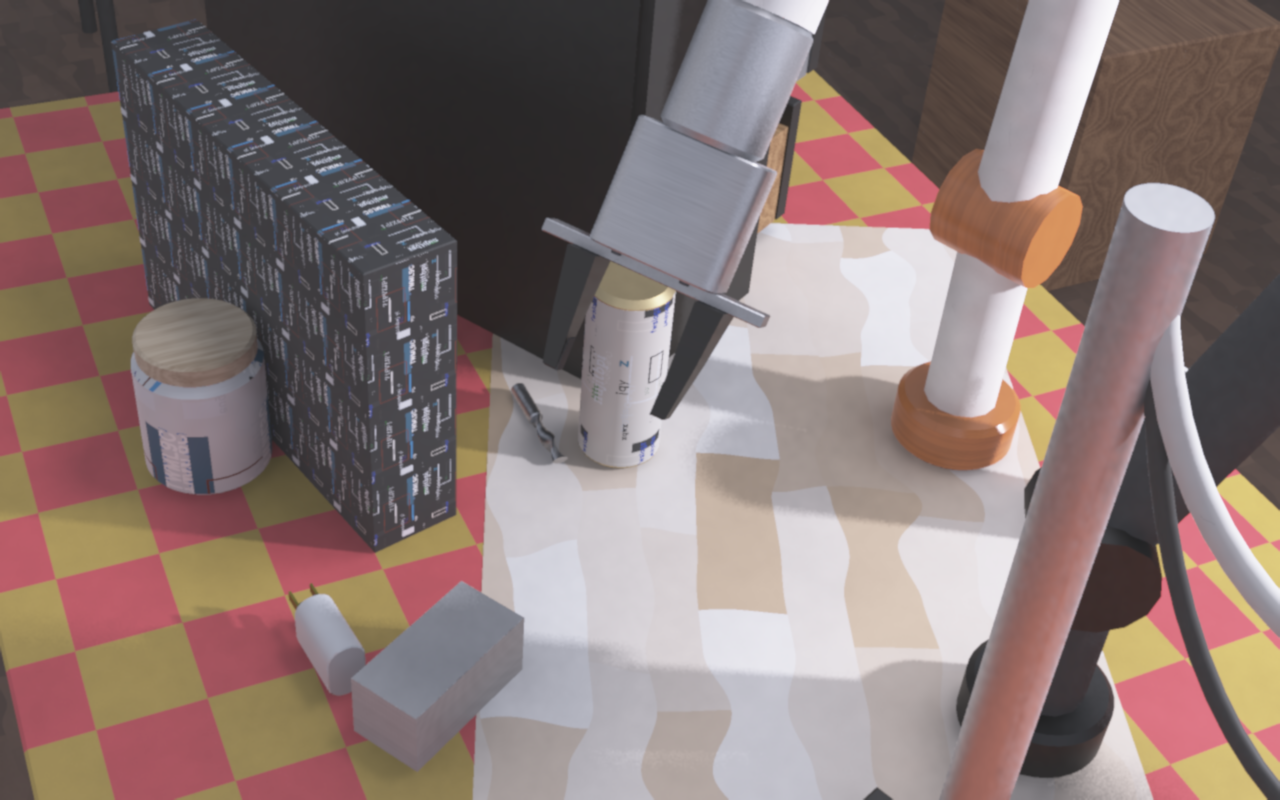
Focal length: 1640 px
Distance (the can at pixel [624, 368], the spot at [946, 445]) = 22.3 cm
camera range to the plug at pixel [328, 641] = 88.1 cm
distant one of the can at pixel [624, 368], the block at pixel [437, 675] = the can
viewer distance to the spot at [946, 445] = 106.4 cm
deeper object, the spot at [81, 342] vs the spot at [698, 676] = the spot at [81, 342]
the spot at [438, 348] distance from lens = 92.0 cm
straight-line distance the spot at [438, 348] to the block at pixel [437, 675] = 18.3 cm
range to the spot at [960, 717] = 90.8 cm
